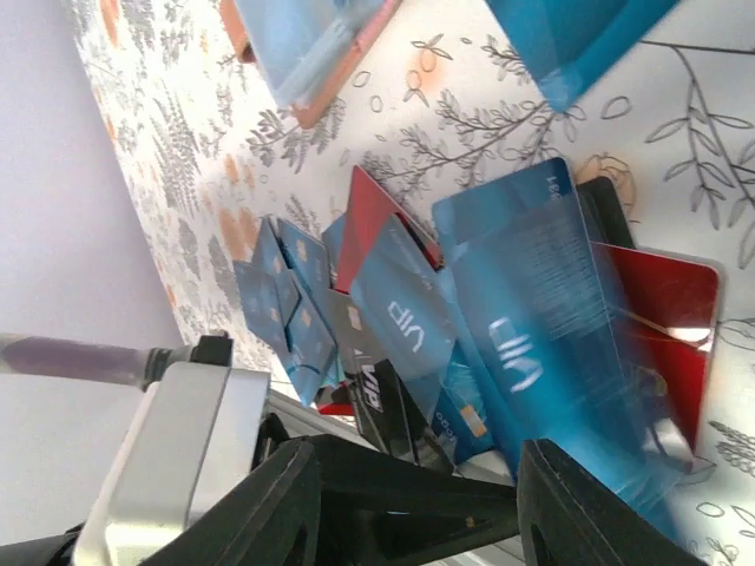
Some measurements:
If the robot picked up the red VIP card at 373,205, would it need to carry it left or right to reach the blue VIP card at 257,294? left
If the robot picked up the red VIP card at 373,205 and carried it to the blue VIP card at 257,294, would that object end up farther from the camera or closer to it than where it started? farther
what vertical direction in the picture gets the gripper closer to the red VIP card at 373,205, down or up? up
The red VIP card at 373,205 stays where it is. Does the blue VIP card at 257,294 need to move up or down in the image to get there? up
